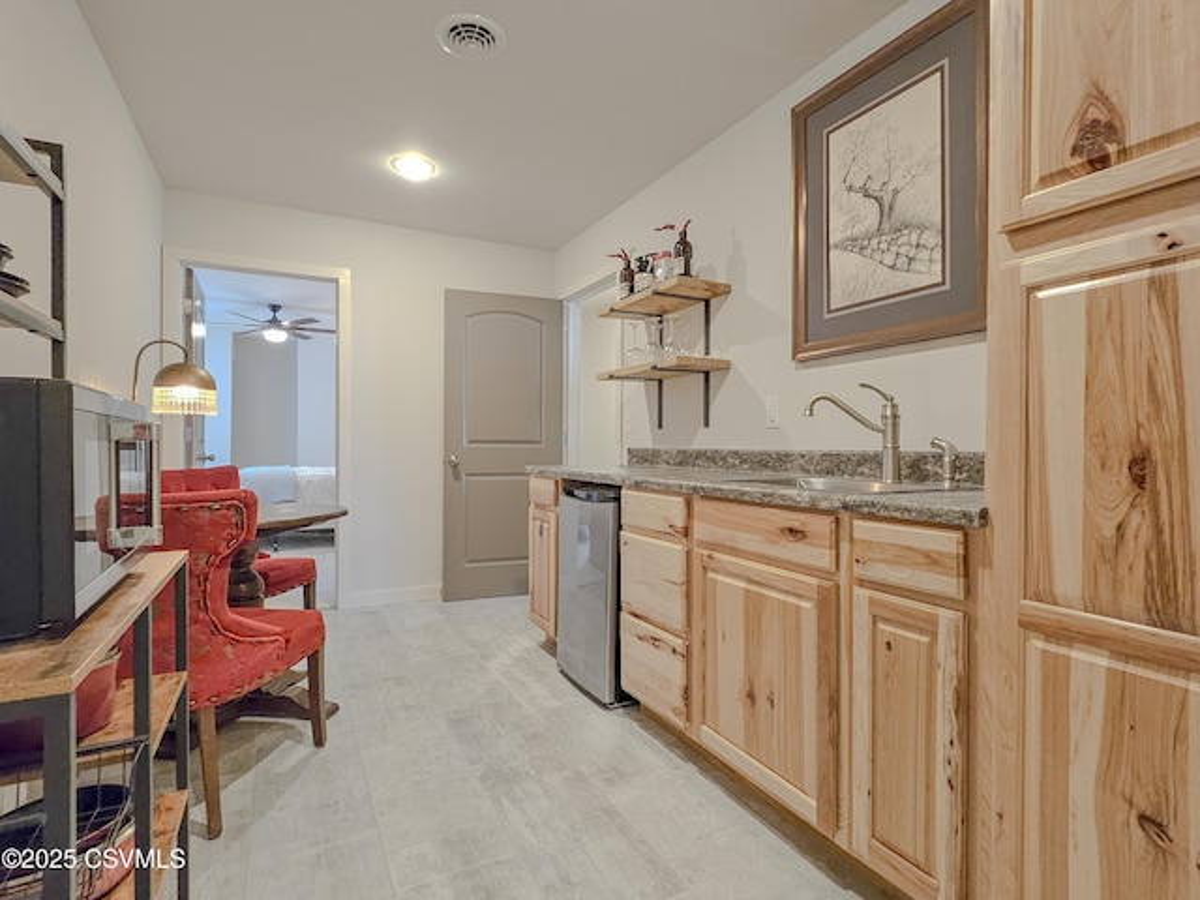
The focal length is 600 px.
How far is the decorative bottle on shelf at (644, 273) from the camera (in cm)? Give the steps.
Opposite edges: (645, 254), (643, 290)
True span: about 17.5 cm
Span in the image = sqrt((645 - 643)^2 + (290 - 254)^2) = 36 px
Depth = focal length * true span / span in the image = 600 * 17.5 / 36 = 291.7 cm
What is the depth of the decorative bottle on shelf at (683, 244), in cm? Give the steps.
Opposite edges: (686, 219), (688, 275)
True span: about 25.8 cm
Span in the image = sqrt((688 - 686)^2 + (275 - 219)^2) = 56 px
Depth = focal length * true span / span in the image = 600 * 25.8 / 56 = 276.4 cm
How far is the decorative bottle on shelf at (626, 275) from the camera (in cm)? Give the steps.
Opposite edges: (627, 258), (626, 297)
True span: about 19.4 cm
Span in the image = sqrt((627 - 626)^2 + (297 - 258)^2) = 39 px
Depth = focal length * true span / span in the image = 600 * 19.4 / 39 = 298.5 cm
